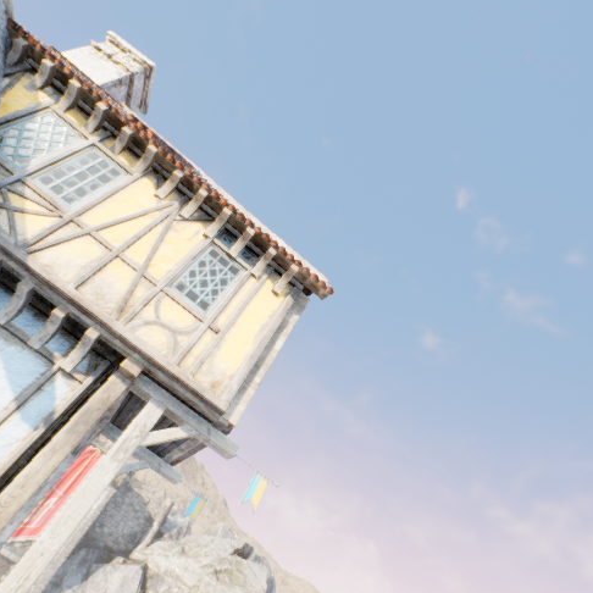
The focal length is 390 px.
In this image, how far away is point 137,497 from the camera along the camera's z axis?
3772 cm

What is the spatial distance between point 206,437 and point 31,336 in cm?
273

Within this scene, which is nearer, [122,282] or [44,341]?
[44,341]

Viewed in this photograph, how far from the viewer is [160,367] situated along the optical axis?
17.1ft

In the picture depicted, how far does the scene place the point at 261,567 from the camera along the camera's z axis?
39.8m

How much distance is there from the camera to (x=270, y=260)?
703cm

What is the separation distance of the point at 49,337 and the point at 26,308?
0.58 m

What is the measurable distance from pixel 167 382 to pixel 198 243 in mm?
2504

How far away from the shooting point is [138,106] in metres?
11.7

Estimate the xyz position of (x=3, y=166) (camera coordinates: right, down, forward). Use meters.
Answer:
(-4.12, -1.80, 5.45)

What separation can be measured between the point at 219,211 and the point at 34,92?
11.2 ft

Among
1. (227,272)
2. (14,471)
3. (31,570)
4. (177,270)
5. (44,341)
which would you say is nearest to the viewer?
(31,570)

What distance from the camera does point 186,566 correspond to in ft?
115

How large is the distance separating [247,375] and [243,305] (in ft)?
4.00

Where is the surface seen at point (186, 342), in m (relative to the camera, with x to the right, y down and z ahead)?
(-1.63, 0.68, 5.60)

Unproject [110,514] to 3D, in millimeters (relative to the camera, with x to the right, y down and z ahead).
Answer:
(-18041, 20985, 35646)

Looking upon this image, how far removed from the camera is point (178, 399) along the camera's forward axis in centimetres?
556

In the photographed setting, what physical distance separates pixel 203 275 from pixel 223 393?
2.01 meters

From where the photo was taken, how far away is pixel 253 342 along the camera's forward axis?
623 centimetres

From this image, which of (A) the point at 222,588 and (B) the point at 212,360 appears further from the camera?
(A) the point at 222,588

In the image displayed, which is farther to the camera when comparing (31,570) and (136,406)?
(136,406)

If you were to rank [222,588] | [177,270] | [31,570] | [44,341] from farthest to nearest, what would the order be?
[222,588] → [177,270] → [44,341] → [31,570]

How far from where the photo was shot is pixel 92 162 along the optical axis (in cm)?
632
